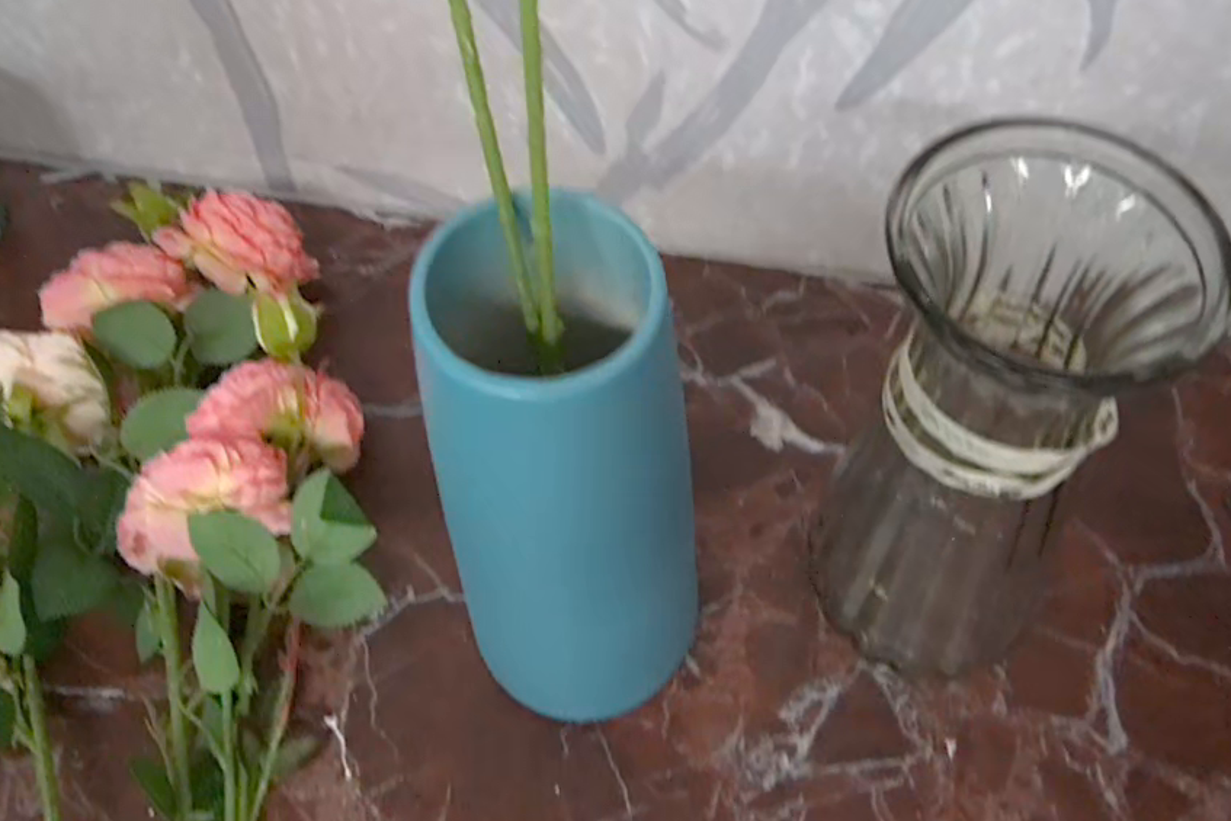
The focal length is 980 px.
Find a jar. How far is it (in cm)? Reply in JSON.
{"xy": [1055, 243], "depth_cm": 32.1}
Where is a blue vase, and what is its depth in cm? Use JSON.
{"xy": [561, 461], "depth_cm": 26.9}
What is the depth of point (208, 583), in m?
0.42
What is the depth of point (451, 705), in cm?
42.9
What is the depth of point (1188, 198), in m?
0.29
